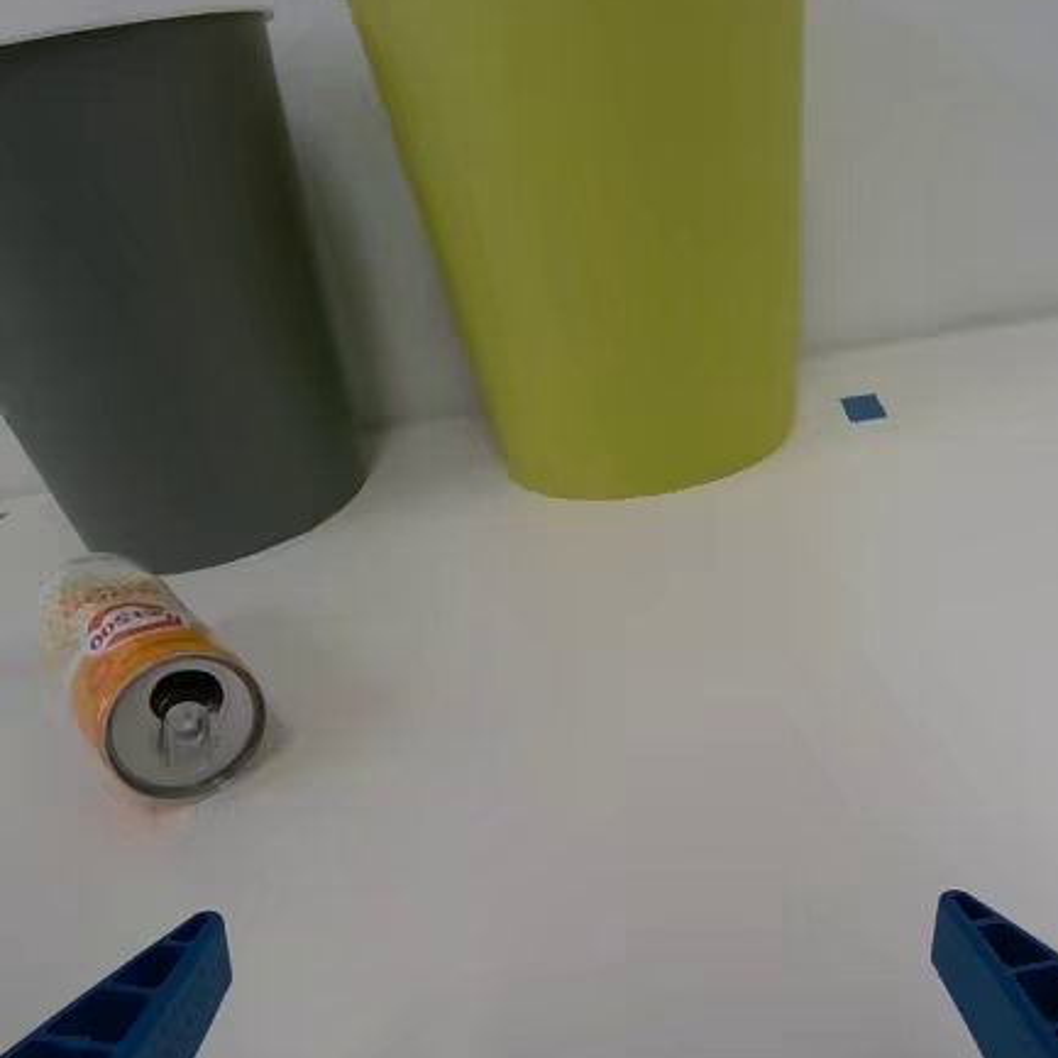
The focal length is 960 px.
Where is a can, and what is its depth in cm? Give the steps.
Location: (152, 690)
Endpoints: (83, 733), (199, 620)
Size in the image = √((199 - 83)² + (733 - 620)²) = 162 px
Actual size ≈ 5.3 cm
Depth = focal length × actual size / size in the image = 960 × 5.3 / 162 = 31.4 cm
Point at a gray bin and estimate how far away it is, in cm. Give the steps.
Location: (164, 338)
Endpoints: (94, 31), (207, 562)
Size in the image = √((207 - 94)² + (562 - 31)²) = 543 px
Actual size ≈ 22.6 cm
Depth = focal length × actual size / size in the image = 960 × 22.6 / 543 = 40.0 cm
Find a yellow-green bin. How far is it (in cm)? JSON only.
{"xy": [604, 152], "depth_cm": 37.2}
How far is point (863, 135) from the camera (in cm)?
52.7
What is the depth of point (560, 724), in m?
0.317
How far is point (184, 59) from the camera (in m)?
0.382
